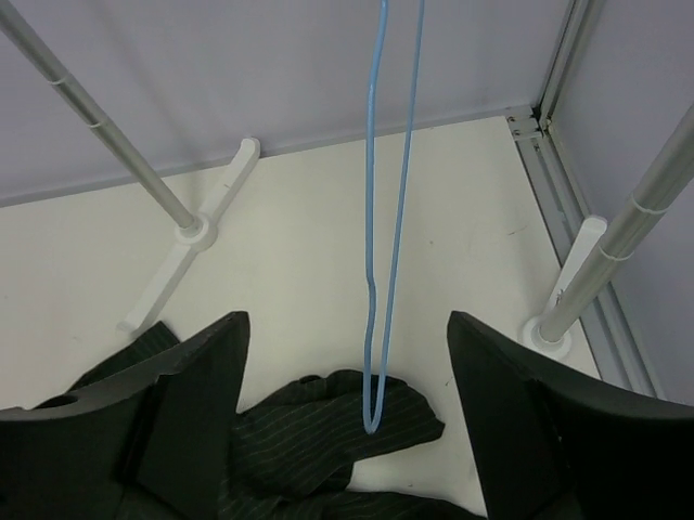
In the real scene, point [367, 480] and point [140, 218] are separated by 53.8 cm, point to point.
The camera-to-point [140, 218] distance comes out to 70.3 cm.
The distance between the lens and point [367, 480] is 48.4 cm.
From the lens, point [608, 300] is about 53.9 cm away.
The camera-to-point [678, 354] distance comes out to 47.5 cm.
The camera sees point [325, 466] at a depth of 48.2 cm.
